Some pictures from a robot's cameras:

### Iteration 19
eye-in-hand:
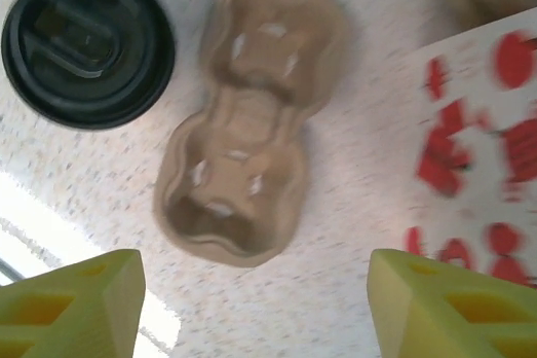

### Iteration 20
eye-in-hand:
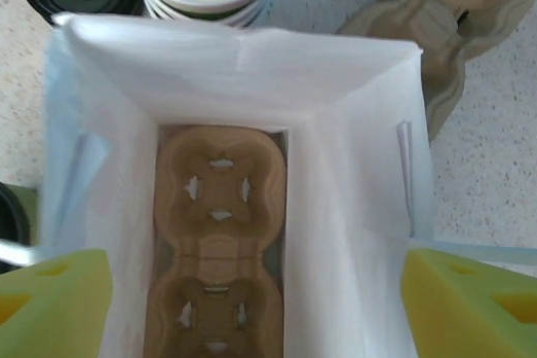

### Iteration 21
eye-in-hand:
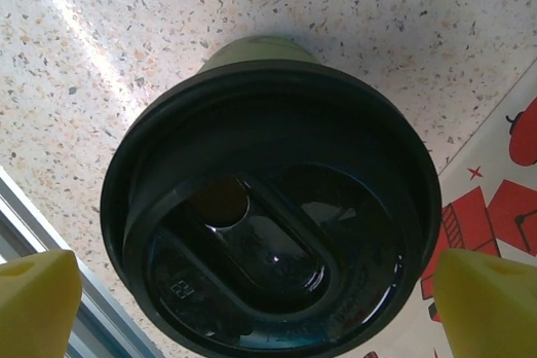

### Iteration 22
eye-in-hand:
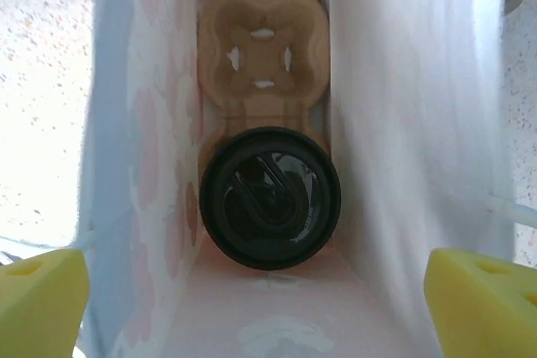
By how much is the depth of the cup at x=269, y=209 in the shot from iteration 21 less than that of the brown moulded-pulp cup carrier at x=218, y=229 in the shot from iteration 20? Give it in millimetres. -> 239 mm
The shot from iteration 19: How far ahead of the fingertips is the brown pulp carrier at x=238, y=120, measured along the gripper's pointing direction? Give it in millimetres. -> 192 mm
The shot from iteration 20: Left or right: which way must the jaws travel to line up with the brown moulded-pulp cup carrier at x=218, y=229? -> left
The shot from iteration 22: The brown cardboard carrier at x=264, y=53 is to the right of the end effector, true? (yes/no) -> yes
